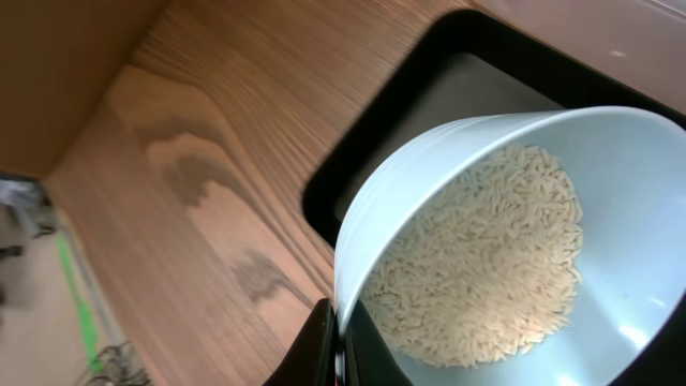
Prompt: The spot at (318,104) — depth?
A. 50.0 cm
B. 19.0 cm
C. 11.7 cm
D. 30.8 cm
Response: D

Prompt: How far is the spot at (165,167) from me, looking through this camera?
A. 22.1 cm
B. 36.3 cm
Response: B

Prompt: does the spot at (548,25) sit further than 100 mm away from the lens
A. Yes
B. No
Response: A

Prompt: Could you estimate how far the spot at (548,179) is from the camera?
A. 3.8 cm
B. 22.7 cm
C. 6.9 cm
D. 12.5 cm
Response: D

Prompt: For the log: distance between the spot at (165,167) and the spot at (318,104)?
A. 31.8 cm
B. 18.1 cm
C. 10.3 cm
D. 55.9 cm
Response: B

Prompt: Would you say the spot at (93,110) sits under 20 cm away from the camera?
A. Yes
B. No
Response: B

